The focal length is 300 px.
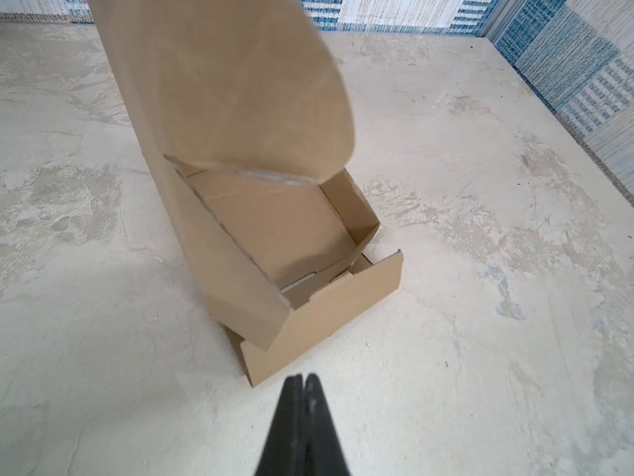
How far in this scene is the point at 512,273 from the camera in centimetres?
35.4

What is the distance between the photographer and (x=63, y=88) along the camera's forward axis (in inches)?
12.13

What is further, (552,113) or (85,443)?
(552,113)

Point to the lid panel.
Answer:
(215, 58)

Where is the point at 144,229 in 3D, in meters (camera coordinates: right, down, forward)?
(-0.160, -0.007, 0.265)

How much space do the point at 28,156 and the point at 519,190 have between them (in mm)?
577

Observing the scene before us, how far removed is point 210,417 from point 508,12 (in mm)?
806

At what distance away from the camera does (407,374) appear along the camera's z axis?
0.893 ft

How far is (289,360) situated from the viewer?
24.2 centimetres

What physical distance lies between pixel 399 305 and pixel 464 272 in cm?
9.3

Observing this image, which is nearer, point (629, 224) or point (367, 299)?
point (367, 299)

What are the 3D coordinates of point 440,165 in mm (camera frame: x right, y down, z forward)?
(165, -93, 405)

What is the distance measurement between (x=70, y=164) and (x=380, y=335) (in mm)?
334

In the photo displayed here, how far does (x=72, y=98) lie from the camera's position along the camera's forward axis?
0.306 meters

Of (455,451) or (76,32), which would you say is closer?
(455,451)

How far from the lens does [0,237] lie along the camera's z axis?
231 mm

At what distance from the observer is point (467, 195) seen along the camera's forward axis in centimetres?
39.1

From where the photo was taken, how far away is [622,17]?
1.548ft
